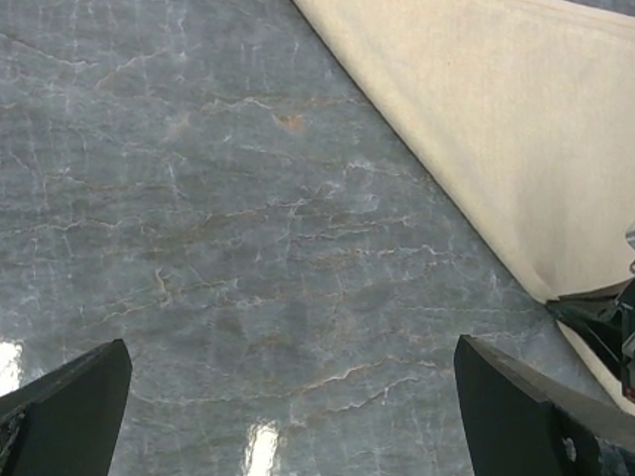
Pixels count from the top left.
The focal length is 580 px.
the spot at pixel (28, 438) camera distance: 0.089 m.
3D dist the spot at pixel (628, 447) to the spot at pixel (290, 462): 0.307 m.
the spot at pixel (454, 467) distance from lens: 0.403 m.
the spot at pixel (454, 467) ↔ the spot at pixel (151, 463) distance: 0.213 m.
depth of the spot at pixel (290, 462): 0.357 m.
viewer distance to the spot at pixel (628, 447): 0.078 m.
